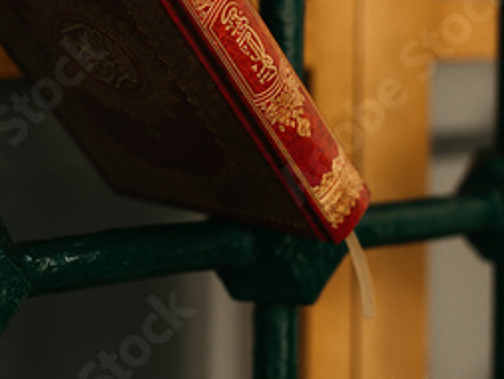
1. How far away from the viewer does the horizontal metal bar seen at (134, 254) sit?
approx. 69.9 cm
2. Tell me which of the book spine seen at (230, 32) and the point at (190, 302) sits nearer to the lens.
the book spine seen at (230, 32)
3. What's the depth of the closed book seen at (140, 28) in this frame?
approx. 65.0 cm
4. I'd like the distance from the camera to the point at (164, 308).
approx. 86.6 cm
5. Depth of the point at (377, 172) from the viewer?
approx. 92.8 cm
